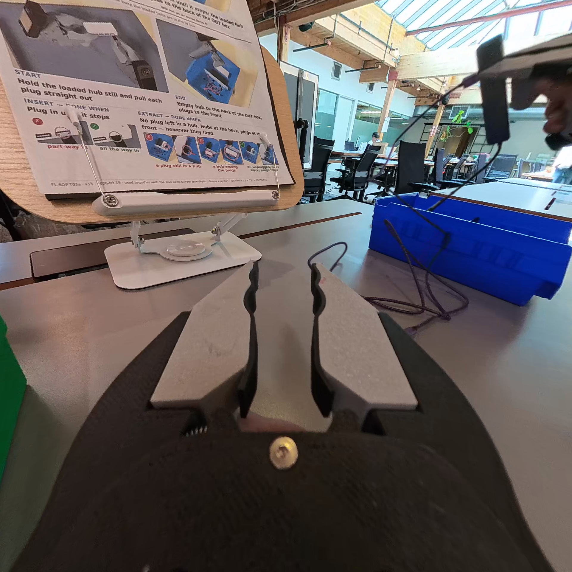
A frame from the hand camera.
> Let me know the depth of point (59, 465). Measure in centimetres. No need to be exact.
Around 15 centimetres
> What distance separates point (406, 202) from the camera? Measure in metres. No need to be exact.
Around 0.56 metres
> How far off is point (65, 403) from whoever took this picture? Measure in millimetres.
Around 182 millimetres
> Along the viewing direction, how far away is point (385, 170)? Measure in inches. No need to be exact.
Around 168 inches
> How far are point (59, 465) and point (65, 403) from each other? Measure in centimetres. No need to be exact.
Around 5 centimetres
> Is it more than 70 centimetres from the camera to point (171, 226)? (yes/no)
No
